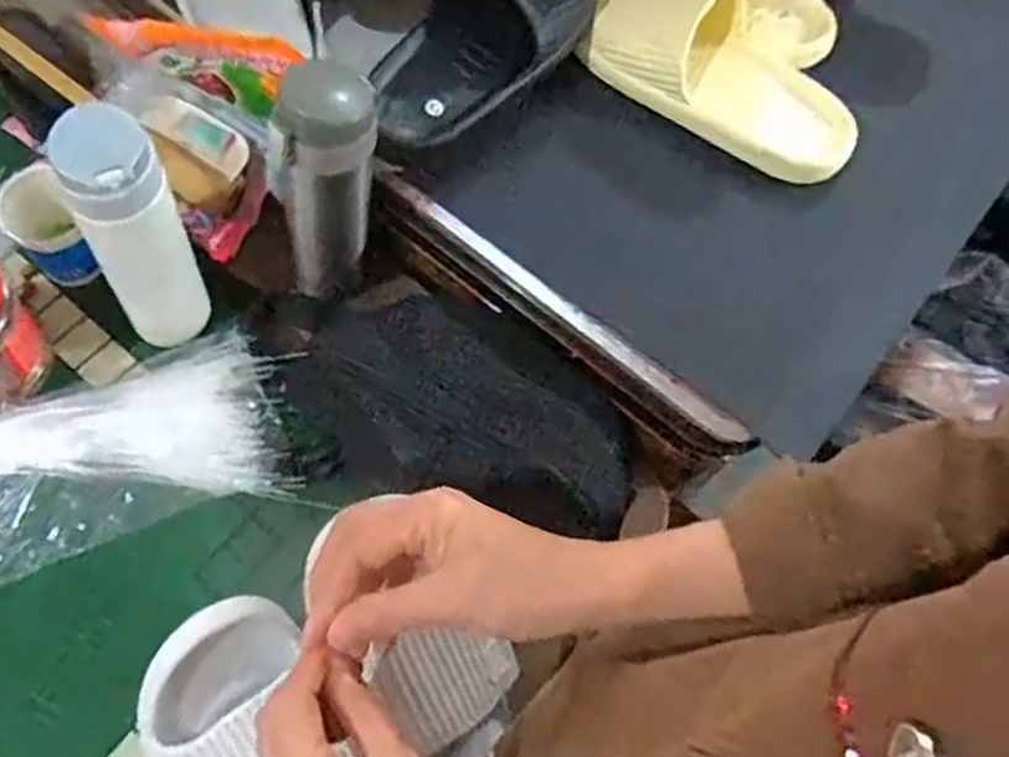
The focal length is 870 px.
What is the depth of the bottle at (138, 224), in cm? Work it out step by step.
Edge pixels: (78, 105), (181, 345)
Real span ~ 18.4 cm
Apparent span = sqrt((181 - 78)**2 + (345 - 105)**2) = 261 px
Depth = focal length * real span / apparent span = 870 * 18.4 / 261 = 61.3 cm
